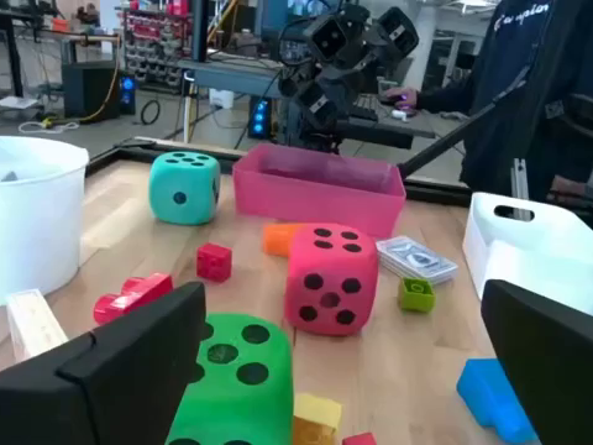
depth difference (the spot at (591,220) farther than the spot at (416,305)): 346 mm.
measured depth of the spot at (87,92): 4271 mm.
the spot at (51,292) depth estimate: 377 mm.
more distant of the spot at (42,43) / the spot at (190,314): The spot at (42,43).
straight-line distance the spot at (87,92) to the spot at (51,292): 4593 mm.
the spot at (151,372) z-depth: 79 mm.
